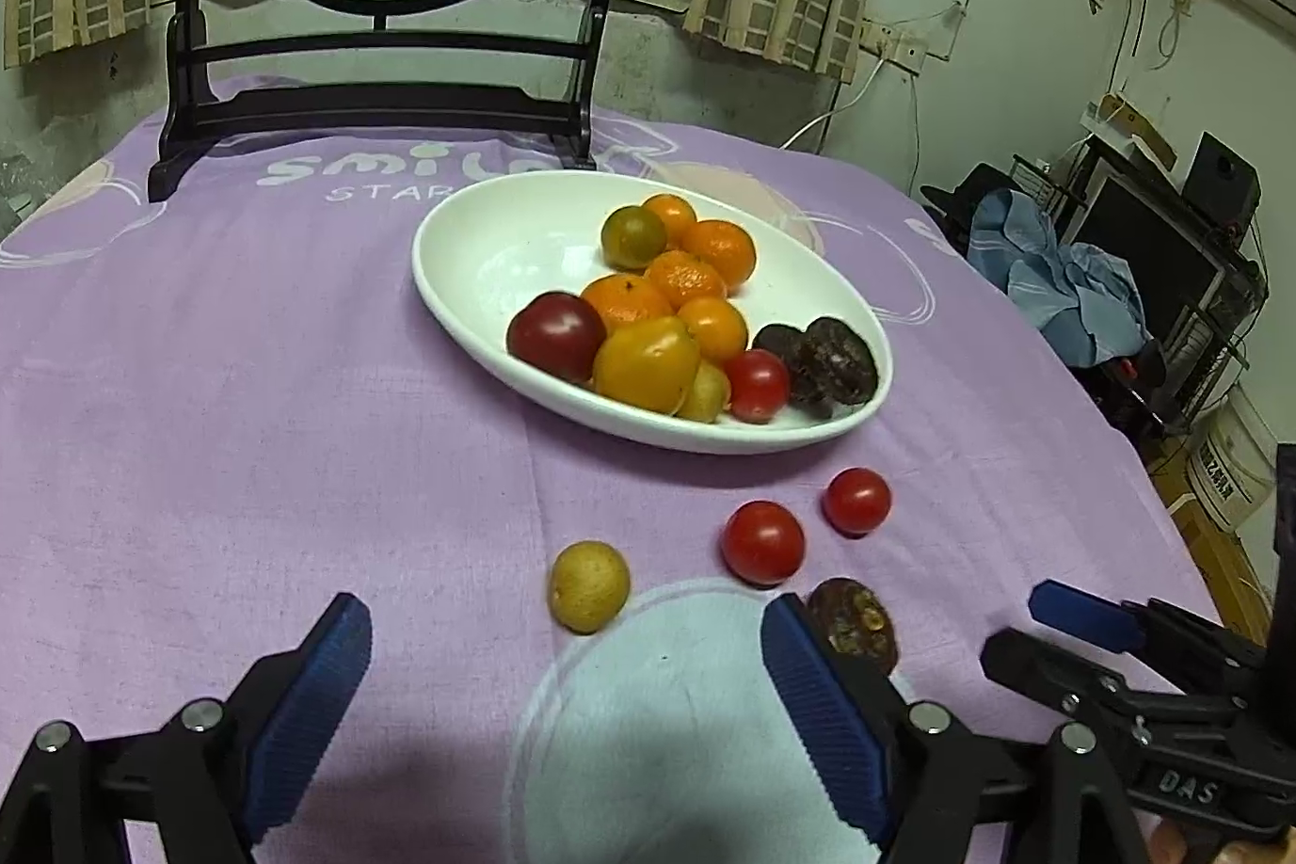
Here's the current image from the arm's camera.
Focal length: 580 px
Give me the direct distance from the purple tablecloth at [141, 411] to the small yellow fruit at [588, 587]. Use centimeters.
About 19.6 centimeters.
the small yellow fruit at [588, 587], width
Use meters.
Roughly 0.025 meters.
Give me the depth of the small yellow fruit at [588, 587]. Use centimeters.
16.8 centimeters or so.
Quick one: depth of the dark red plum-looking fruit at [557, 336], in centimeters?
Approximately 21.3 centimeters.
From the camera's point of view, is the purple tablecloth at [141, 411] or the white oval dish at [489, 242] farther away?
I'd go with the white oval dish.
